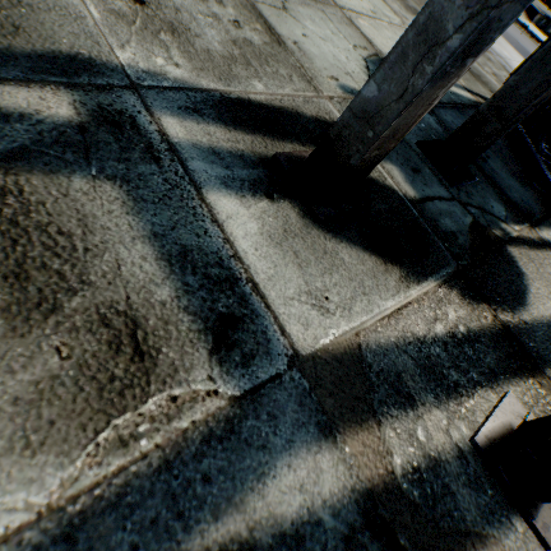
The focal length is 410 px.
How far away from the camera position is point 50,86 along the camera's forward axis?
2.17 metres

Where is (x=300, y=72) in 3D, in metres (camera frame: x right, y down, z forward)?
(0.24, -1.97, 3.84)

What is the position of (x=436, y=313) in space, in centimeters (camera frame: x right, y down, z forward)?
(111, 25, 286)

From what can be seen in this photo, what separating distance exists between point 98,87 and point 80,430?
1935 mm

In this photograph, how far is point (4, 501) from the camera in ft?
4.07

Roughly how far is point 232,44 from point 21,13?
5.47 feet

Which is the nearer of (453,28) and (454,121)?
(453,28)

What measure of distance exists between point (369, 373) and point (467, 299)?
137 centimetres

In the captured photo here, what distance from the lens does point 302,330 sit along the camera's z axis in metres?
2.17

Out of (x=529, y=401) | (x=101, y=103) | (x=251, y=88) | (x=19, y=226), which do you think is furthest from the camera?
(x=251, y=88)

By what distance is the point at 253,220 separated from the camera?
2427mm

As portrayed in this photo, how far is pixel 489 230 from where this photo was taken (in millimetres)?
4044

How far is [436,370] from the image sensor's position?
2.55 meters

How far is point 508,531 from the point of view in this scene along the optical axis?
2171 millimetres

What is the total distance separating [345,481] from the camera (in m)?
1.85

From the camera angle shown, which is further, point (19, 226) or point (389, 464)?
point (389, 464)

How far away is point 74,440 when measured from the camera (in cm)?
141

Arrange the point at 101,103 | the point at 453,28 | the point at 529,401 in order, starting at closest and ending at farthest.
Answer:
1. the point at 453,28
2. the point at 101,103
3. the point at 529,401

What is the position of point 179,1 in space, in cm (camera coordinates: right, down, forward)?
(-83, -237, 339)

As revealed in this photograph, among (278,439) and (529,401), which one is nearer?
(278,439)

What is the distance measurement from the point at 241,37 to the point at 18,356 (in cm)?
333

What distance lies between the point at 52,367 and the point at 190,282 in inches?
27.6

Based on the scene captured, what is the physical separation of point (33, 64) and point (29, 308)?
1508mm
